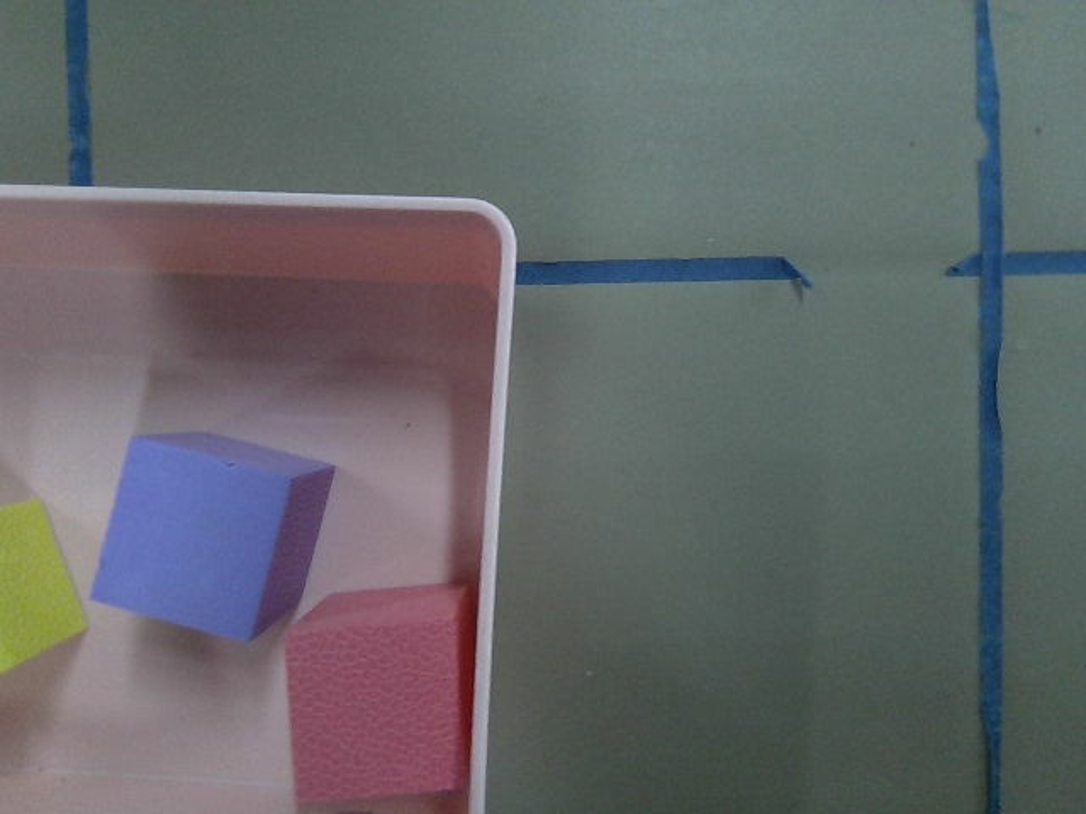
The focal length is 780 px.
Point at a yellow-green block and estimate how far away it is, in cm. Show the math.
Pixel: (43, 614)
Edges: (43, 506), (43, 650)
Apparent size = 650 - 506 = 144 px
Actual size ~ 6.2 cm
Depth = focal length * actual size / apparent size = 780 * 6.2 / 144 = 33.6 cm
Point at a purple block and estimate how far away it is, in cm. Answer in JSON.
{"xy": [216, 516], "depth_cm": 28.2}
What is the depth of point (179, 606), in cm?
28.2
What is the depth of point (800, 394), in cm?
34.2
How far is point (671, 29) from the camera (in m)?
0.342
